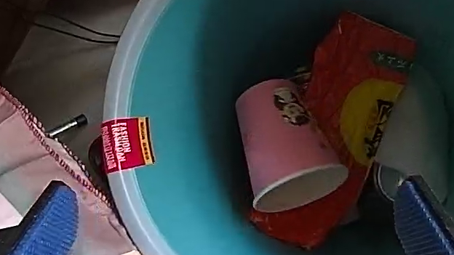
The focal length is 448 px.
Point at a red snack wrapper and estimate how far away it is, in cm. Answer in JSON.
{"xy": [359, 93], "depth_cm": 35.6}
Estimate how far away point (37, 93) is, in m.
0.86
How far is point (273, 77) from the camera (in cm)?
38.6
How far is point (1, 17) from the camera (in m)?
0.69
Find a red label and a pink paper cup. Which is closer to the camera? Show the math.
Red label: pixel (127, 144), depth ~ 25.9 cm
Pink paper cup: pixel (289, 144), depth ~ 31.4 cm
Comparison: 25.9 < 31.4
Answer: red label
